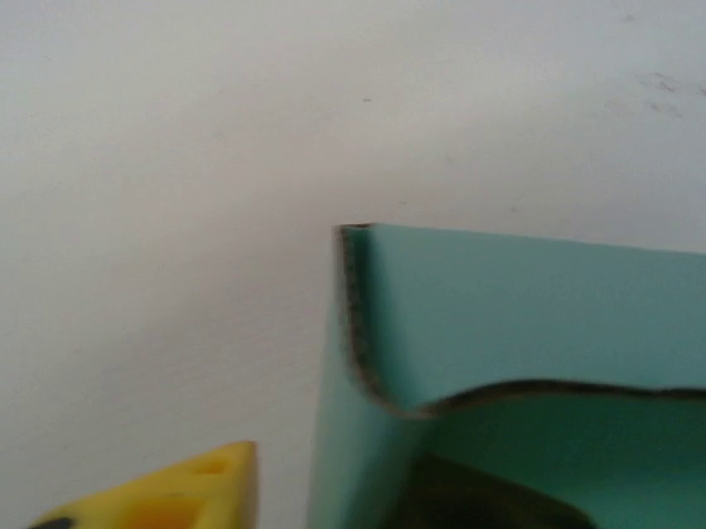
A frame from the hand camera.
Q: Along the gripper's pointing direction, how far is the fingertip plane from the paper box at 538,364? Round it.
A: 4 centimeters
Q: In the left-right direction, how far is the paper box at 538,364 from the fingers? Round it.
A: 6 centimeters right
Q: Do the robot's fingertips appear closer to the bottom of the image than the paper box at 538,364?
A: yes
